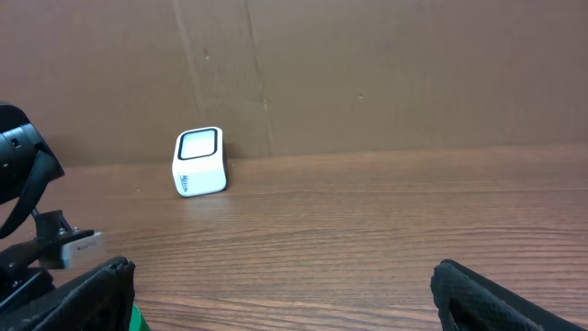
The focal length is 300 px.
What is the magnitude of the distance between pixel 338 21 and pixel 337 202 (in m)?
0.317

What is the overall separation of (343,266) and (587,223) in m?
0.298

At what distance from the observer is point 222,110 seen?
63.6 centimetres

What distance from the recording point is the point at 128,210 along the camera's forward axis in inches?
20.59

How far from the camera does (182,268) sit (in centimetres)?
37.3

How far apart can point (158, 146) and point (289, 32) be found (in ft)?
1.329

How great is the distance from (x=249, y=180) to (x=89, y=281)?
49.4 centimetres

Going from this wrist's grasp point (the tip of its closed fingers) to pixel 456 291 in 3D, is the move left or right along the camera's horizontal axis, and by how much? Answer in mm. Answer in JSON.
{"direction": "right", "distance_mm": 46}

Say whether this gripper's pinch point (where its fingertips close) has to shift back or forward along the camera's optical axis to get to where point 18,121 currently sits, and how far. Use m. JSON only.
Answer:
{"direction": "forward", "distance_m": 0.122}

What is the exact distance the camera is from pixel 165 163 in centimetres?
70.5

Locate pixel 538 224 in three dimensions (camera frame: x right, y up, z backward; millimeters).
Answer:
(303, -74, -361)

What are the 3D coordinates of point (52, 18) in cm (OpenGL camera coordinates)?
(-49.9, 30.4, -61.8)

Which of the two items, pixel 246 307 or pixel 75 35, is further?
pixel 75 35

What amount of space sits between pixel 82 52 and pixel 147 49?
0.162 metres

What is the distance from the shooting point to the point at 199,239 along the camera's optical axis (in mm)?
421

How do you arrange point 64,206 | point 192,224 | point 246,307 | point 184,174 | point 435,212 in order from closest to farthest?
point 246,307, point 435,212, point 192,224, point 184,174, point 64,206

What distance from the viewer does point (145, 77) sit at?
0.637 meters

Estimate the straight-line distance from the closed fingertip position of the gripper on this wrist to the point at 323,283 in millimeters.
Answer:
248

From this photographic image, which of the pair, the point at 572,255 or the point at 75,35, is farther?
the point at 75,35

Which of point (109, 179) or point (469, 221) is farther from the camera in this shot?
point (109, 179)

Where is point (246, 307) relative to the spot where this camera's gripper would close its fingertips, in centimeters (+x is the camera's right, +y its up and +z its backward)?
(-4.6, -11.3, -21.2)

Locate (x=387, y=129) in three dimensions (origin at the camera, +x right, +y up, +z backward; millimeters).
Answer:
(191, 70, -592)

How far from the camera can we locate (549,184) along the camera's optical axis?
1.419 feet

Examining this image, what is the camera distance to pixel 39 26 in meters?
0.632

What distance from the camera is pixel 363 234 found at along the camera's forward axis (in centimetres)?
38.5

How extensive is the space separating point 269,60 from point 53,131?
0.604m

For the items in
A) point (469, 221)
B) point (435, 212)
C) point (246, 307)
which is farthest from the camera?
point (435, 212)
